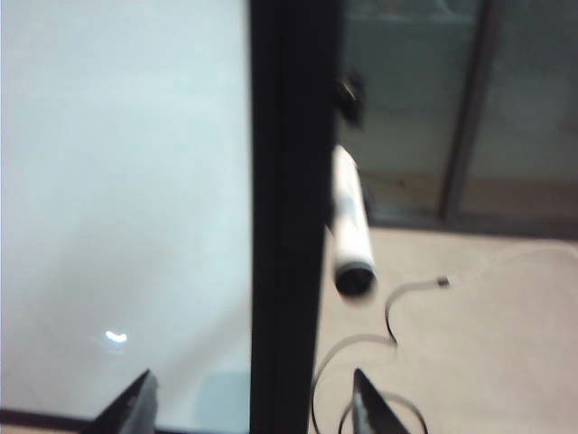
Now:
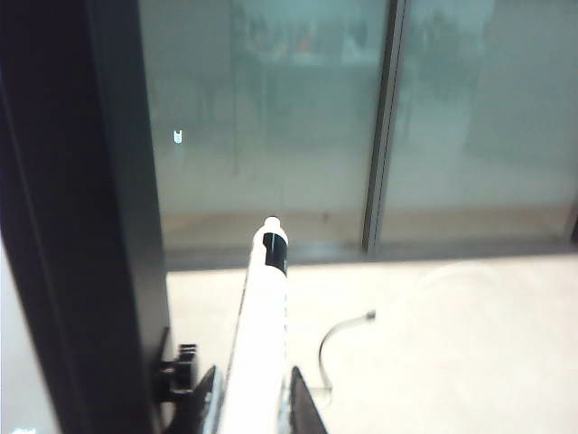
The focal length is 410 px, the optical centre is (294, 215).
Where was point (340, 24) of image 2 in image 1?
out of view
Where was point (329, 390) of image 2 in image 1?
[395, 344]
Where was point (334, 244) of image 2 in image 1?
[410, 209]
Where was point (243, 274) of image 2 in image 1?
hidden
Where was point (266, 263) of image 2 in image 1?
moved
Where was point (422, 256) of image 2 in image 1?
[503, 231]
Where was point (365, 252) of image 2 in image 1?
[442, 221]
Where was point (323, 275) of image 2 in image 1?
[395, 241]
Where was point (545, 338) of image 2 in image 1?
out of view
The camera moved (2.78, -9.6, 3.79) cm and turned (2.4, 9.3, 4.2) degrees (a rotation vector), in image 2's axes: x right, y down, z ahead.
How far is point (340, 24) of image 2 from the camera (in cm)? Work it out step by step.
Same point in image 1: out of view, so can't triangulate
Estimated depth ≈ 145.4 cm
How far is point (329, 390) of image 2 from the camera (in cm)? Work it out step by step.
Same point in image 1: (395, 344)
Lens distortion: small
Without the rotation = (395, 344) rotated by (-2.4, -9.3, -4.2) degrees = (337, 354)
Parallax in y = 354 − 390 = -36 px
Pixels from centre = 354 − 215 = 139 px
Depth = (focal length × move down − pixels from centre × move ahead) / parallax = (410 × (-9.6) − 139 × 3.79) / (-36) = (-3936 − 526.81) / (-36) = -4462.81 / (-36) = 124.0 cm
